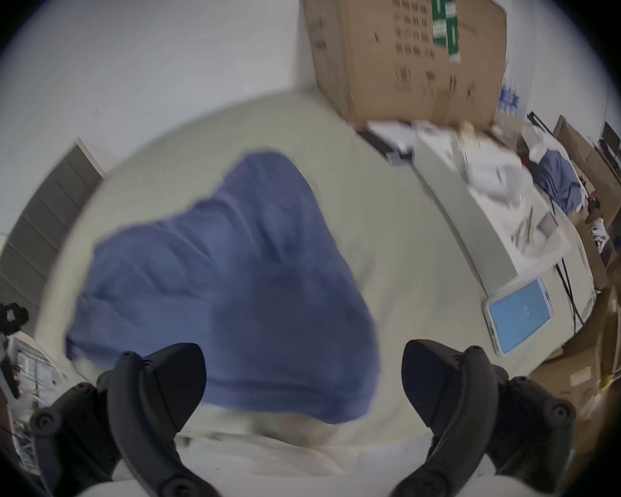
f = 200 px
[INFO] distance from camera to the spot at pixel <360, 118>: 17 inches
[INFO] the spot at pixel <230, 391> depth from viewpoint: 7 inches
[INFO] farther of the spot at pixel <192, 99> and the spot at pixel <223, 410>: The spot at pixel <192, 99>
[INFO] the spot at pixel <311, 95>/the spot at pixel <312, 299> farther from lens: The spot at pixel <311, 95>
